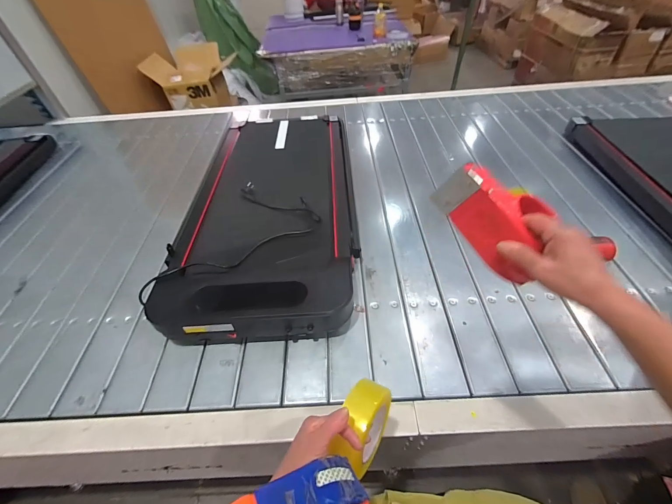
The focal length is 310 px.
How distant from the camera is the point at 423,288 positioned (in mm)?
836

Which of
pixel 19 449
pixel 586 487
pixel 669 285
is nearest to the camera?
pixel 19 449

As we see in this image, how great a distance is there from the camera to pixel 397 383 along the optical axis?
66.7 centimetres

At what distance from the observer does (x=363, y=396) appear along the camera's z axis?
0.434 m

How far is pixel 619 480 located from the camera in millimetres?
1095

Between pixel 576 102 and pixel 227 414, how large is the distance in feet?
7.016

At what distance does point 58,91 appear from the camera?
6.039 feet

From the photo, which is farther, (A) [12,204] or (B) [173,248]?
(A) [12,204]

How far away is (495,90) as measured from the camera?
179.8 cm

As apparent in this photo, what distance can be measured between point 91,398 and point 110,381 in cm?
4.5

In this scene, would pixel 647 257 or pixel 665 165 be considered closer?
pixel 647 257

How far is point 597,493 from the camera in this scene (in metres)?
1.056

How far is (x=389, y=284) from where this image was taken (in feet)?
2.792

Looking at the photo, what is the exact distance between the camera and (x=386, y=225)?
1024mm

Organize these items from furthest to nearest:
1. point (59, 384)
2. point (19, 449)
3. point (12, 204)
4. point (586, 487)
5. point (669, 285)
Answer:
point (12, 204), point (586, 487), point (669, 285), point (59, 384), point (19, 449)

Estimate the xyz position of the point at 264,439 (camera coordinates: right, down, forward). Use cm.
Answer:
(-14.5, 38.1, 62.1)

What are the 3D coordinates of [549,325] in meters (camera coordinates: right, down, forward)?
(0.528, 0.182, 0.755)

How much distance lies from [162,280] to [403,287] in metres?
0.632

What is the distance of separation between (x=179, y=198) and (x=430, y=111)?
1.356 metres

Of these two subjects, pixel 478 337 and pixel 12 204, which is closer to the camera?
pixel 478 337

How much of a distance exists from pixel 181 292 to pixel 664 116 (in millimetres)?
2148

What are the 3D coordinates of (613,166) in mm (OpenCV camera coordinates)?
(1031, -317, 1135)

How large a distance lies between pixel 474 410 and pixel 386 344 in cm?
22.0
